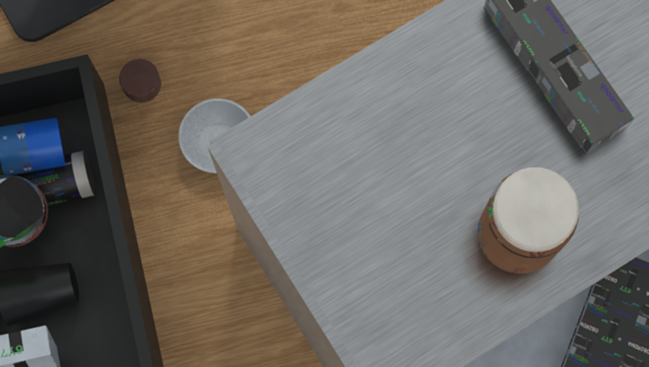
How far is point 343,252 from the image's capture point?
126.0cm

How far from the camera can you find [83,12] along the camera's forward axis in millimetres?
1736

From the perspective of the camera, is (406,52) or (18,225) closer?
(406,52)

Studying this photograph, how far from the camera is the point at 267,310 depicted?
165.4cm

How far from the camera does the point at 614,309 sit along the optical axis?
134.8cm

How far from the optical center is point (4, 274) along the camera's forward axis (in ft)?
5.27

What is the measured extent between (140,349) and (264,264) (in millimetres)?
174

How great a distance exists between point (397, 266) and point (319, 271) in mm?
75

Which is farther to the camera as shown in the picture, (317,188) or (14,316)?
(14,316)

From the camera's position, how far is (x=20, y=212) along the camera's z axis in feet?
4.93

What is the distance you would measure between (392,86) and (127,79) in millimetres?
511

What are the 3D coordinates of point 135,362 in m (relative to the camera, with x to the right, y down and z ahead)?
(-0.234, 0.223, 1.637)

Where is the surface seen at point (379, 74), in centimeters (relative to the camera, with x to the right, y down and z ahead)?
(5.4, -10.8, 130.1)

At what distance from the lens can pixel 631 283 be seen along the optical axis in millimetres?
1354

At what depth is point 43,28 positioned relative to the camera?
173.1 centimetres

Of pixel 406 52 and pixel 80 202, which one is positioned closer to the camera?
pixel 406 52

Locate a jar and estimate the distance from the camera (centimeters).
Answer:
(528, 220), 114.7 centimeters

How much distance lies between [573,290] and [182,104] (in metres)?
0.66
